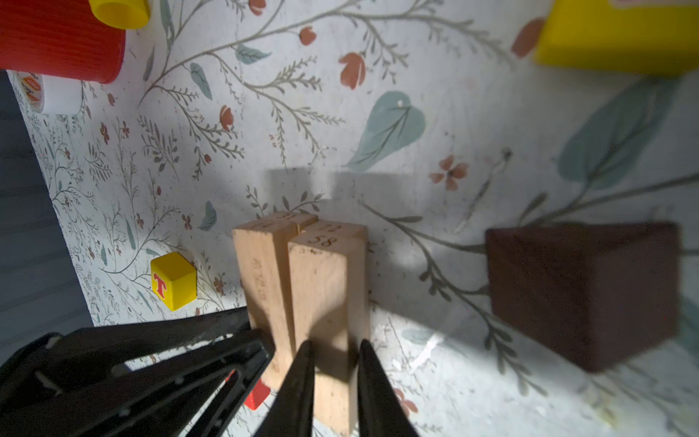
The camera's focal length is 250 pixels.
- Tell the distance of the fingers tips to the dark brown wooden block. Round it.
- About 8 centimeters
